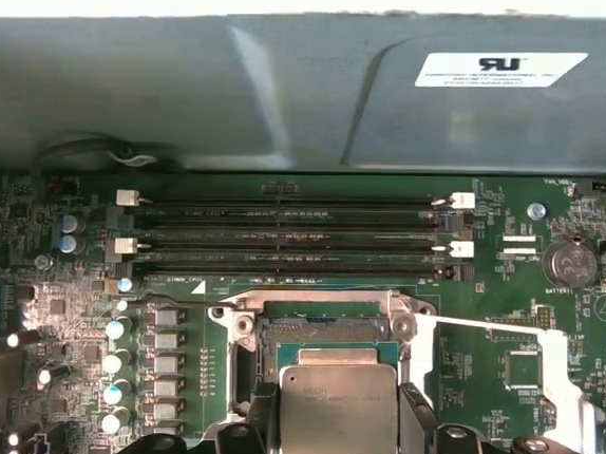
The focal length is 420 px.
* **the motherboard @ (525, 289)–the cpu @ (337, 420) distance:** 4.2 inches.
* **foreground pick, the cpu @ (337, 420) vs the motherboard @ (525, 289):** The cpu.
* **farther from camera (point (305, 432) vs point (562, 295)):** Point (562, 295).
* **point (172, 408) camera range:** 7.2 inches.
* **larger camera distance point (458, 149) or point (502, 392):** Point (502, 392).
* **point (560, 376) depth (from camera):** 5.4 inches.
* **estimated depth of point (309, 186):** 7.6 inches.
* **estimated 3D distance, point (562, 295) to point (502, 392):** 2.1 inches.
